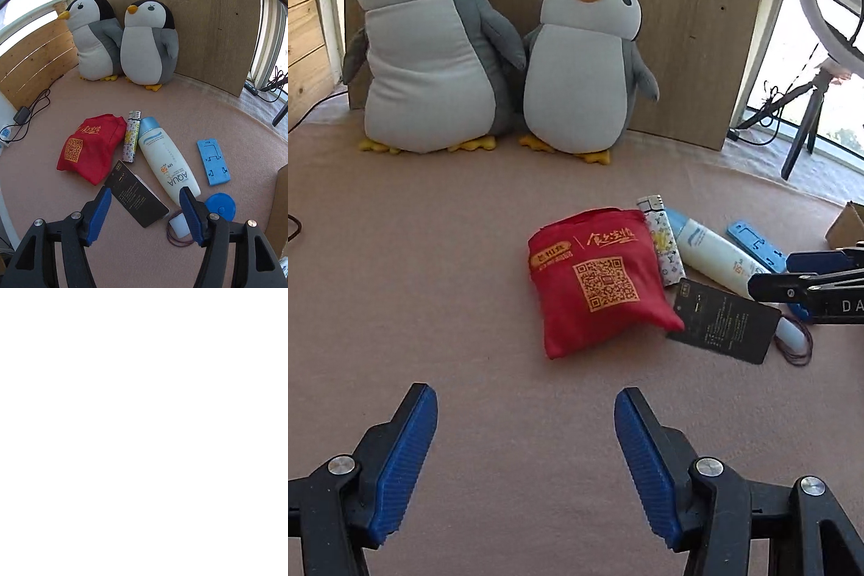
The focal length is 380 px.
Input: Based on this photo, what's the distance between the point at (426,226) and the point at (339,16)?
1) 101.5 cm
2) 22.0 cm
3) 47.2 cm
Output: 3)
Input: Compare the depth of the red pouch at (600,279) and the tripod at (813,106); which is closer to the camera?
1) the tripod
2) the red pouch
Output: 2)
Input: Report the point-to-point distance between the point at (670,373) and the tripod at (813,106).
1) 125.1 cm
2) 48.6 cm
3) 30.3 cm
4) 78.0 cm
Output: 2)
Input: With the point at (670,373) as zero, what's the depth of the point at (339,16)?
1) 22.2 cm
2) 13.3 cm
Output: 2)
